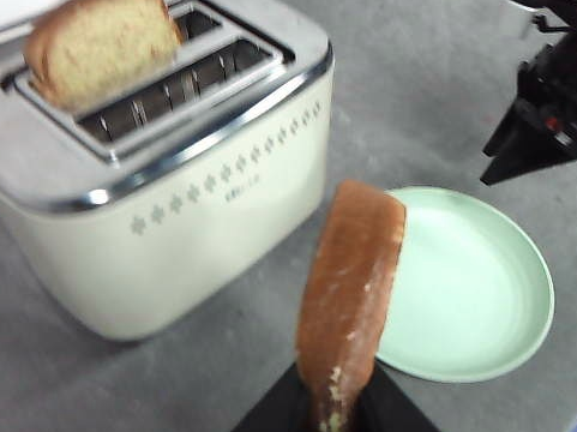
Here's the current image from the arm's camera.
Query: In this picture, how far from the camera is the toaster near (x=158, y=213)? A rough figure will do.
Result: 35 centimetres
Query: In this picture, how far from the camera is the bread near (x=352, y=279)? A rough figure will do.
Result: 10 centimetres
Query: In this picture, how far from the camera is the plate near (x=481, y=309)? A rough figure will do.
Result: 47 centimetres
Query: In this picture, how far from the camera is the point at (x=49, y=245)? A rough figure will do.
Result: 34 centimetres
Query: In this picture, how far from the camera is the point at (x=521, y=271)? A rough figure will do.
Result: 50 centimetres
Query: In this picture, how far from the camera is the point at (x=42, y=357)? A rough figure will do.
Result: 45 centimetres
